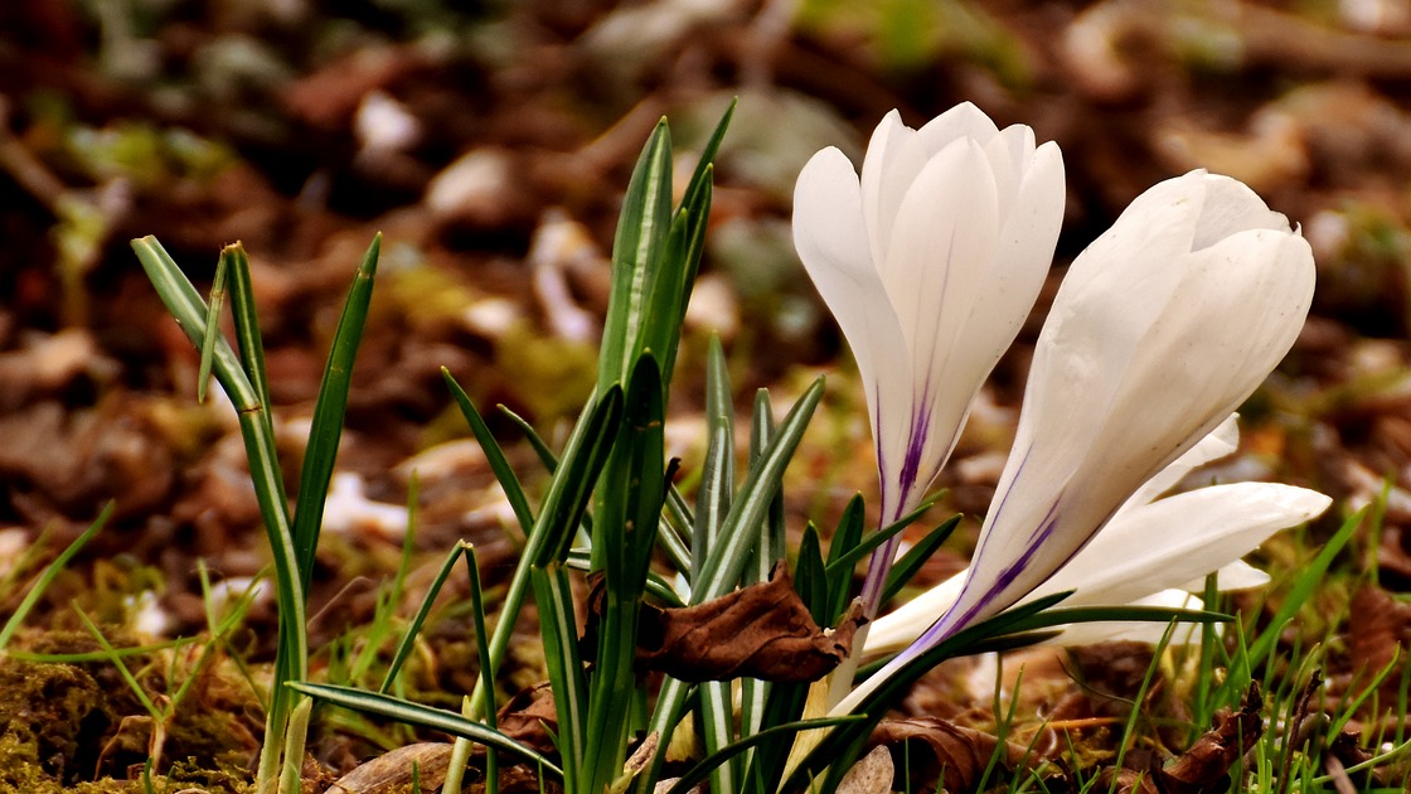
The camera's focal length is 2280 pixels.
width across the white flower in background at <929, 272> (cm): 3.2
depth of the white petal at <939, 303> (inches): 11.7
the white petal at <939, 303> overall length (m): 0.048
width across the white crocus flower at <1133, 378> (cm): 3.8
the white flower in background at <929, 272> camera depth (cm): 29.5
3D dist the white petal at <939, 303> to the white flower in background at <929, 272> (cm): 0.4
